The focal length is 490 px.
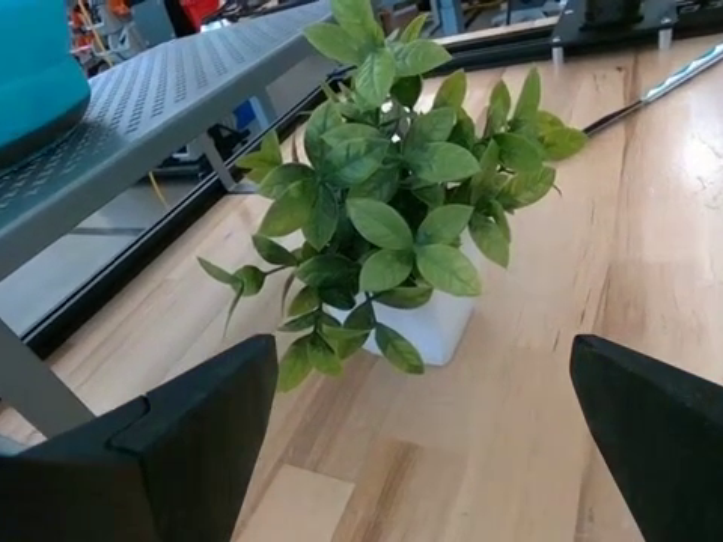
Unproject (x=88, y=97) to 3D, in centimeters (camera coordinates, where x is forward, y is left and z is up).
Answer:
(24.6, 13.4, 8.6)

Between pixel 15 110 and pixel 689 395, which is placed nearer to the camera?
pixel 689 395

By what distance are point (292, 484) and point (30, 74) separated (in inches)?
8.38

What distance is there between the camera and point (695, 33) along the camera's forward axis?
1.596ft

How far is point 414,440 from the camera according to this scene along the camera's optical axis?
0.227 m

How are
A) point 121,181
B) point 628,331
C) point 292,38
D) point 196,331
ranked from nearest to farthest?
point 121,181, point 628,331, point 292,38, point 196,331

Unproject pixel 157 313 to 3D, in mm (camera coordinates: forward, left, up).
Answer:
(385, 158, -33)

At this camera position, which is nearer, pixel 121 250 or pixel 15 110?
pixel 15 110

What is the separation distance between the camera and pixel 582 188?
1.125ft

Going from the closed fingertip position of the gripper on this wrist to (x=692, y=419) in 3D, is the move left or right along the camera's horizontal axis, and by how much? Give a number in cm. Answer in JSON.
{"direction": "right", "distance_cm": 3.3}

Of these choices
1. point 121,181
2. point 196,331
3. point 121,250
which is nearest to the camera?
point 121,181

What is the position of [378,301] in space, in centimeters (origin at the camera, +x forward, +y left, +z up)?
(19.5, -0.7, -1.2)

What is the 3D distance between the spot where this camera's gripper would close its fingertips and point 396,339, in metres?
0.084

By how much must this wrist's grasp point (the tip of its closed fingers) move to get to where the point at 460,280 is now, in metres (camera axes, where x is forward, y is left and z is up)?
(0.056, -0.018, 0.017)

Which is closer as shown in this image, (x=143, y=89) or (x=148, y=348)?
(x=143, y=89)

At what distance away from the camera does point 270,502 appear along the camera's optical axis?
0.739 feet

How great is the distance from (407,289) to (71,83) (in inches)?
7.38

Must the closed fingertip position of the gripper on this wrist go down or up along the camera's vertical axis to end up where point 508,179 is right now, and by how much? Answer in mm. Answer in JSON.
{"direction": "up", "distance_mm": 55}

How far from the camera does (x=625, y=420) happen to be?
0.276 feet

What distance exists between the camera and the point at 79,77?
0.786 feet

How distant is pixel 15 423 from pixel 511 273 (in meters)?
0.336

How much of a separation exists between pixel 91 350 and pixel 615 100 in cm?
48.8

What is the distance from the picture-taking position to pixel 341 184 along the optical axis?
16.9 centimetres

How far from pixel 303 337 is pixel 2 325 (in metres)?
0.101

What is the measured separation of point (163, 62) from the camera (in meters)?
0.355

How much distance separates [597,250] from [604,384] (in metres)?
0.221

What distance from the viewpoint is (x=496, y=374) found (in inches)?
9.52
